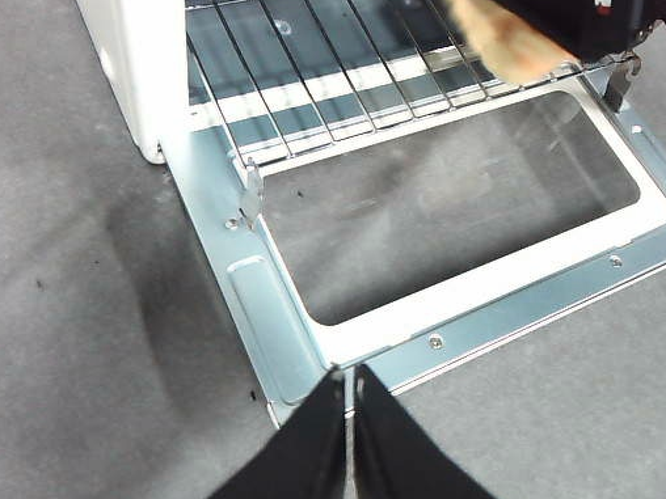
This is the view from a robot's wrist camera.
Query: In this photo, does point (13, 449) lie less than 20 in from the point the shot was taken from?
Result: Yes.
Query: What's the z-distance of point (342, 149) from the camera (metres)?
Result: Looks like 0.351 m.
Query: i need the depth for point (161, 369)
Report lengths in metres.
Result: 0.295 m or so.
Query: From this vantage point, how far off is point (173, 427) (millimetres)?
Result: The camera is 285 mm from point (173, 427).
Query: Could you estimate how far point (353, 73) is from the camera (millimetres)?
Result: Approximately 349 mm.
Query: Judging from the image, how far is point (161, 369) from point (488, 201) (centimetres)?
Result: ~22.0 cm
